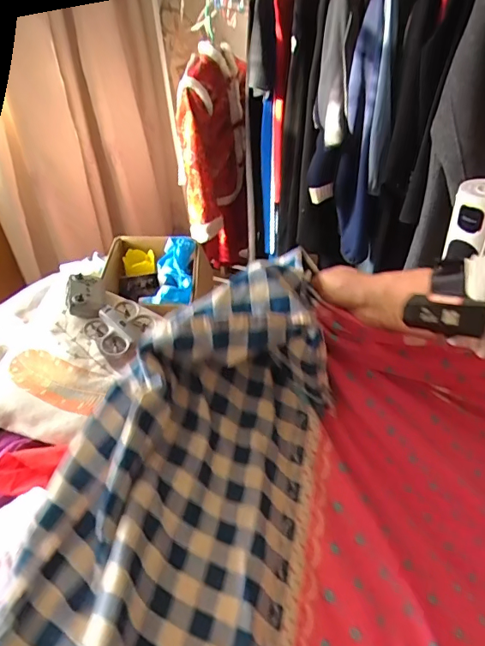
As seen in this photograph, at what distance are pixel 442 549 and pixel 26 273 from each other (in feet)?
5.307

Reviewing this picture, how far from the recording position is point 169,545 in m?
0.464

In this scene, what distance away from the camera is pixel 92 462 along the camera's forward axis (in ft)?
1.530

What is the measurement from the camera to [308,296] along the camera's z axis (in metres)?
0.581

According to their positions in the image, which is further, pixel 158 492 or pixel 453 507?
pixel 453 507

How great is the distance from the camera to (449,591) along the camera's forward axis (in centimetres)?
52.3

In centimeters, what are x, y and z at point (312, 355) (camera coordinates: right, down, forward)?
(7.4, 3.5, 50.5)

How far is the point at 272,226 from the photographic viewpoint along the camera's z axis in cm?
153.6

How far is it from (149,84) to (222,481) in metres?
1.703

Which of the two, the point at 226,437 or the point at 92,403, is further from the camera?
the point at 92,403

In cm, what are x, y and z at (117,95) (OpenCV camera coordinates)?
(-45.4, -82.9, 174.9)

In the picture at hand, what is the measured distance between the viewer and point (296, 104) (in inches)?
50.57

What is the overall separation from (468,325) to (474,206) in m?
0.733

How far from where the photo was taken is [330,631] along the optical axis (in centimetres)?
45.7

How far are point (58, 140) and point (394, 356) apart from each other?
1480 millimetres

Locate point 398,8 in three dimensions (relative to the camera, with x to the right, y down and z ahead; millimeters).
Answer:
(308, -619, 947)

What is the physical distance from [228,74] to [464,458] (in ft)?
4.261

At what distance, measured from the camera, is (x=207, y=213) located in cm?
159.9

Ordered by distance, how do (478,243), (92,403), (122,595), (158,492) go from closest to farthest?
1. (122,595)
2. (158,492)
3. (92,403)
4. (478,243)

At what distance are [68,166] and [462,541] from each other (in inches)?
63.78

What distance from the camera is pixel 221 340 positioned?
492 millimetres

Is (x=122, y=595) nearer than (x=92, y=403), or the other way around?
(x=122, y=595)

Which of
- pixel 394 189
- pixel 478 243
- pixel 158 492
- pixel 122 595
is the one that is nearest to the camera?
pixel 122 595
